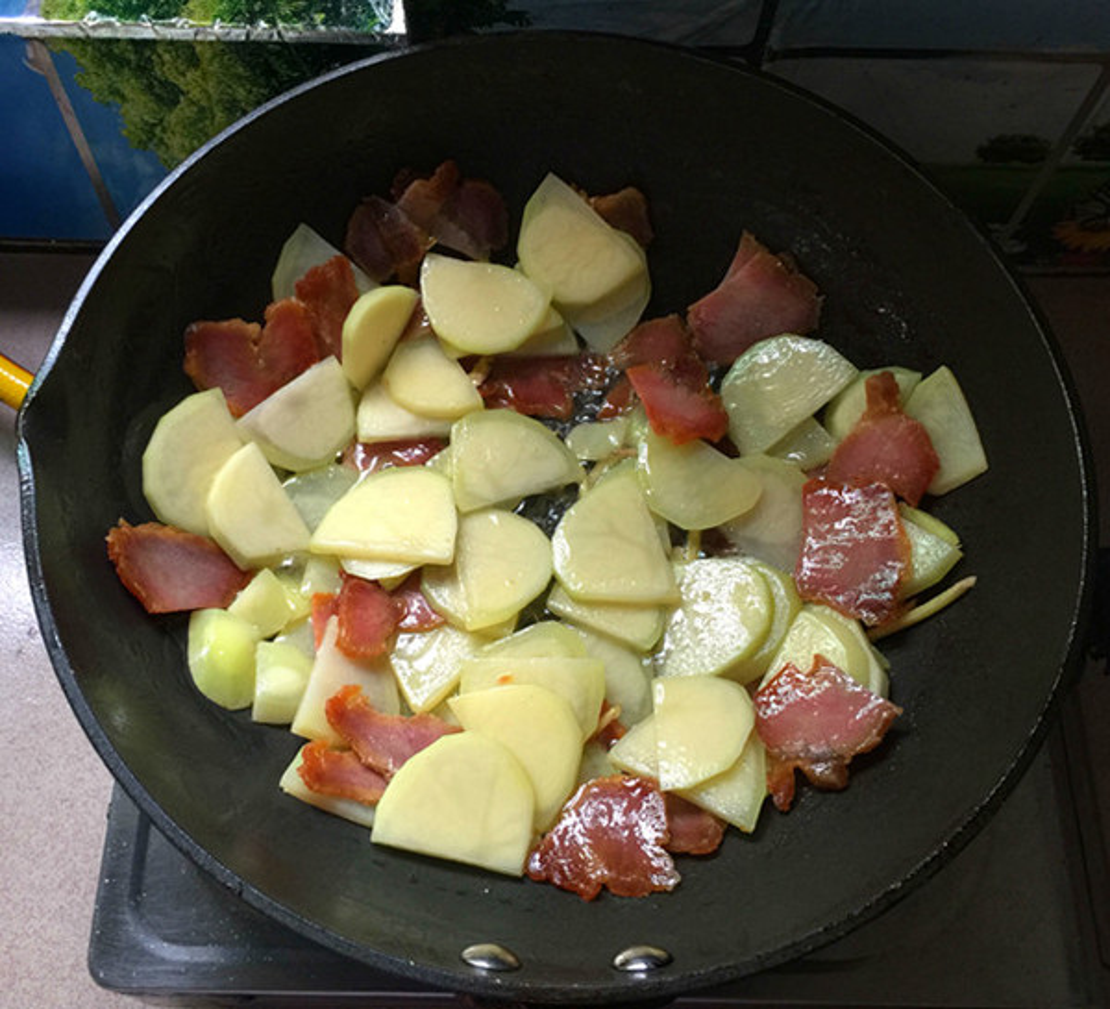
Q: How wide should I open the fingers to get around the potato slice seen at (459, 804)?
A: The breadth of the potato slice seen at (459, 804) is about 44 millimeters.
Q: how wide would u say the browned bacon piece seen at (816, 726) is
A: A gripper closing on the browned bacon piece seen at (816, 726) needs an opening of about 37 millimeters.
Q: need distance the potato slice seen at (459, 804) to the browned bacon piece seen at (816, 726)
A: The real-world distance between the potato slice seen at (459, 804) and the browned bacon piece seen at (816, 726) is approximately 107 millimeters.
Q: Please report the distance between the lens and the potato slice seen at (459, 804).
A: In camera coordinates, the potato slice seen at (459, 804) has a depth of 509 millimeters.
